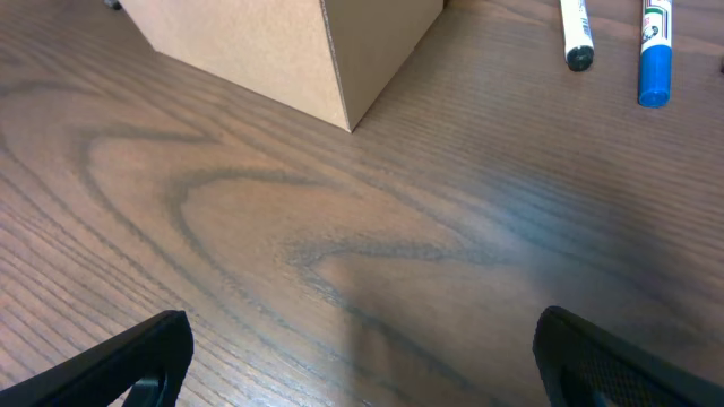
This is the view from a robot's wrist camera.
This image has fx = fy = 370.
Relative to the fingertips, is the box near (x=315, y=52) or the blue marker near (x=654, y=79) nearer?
The box.
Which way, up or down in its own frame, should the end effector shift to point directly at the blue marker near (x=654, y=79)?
Up.
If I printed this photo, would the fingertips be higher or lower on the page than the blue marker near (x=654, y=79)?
Lower.
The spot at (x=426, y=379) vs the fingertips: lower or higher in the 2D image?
Lower.
